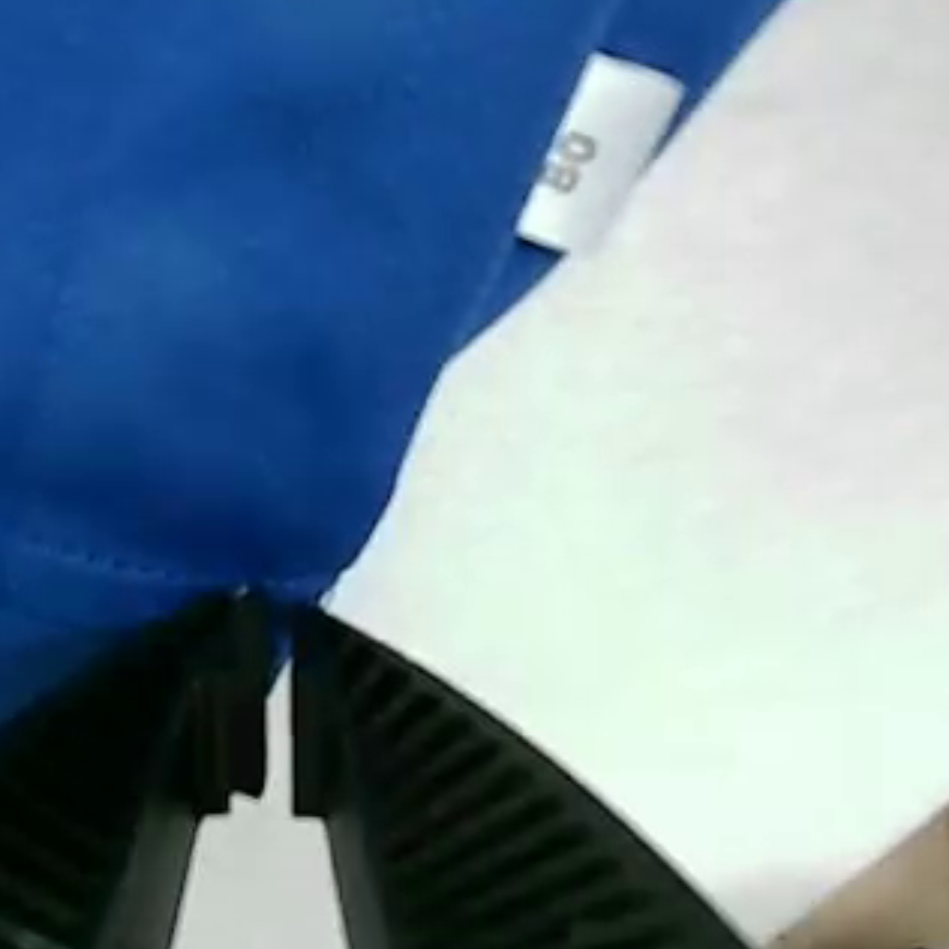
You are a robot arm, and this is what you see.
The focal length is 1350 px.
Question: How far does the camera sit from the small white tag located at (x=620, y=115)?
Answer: ~11.0 centimeters.

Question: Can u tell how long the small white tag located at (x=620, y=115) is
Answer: ~1.6 centimeters.

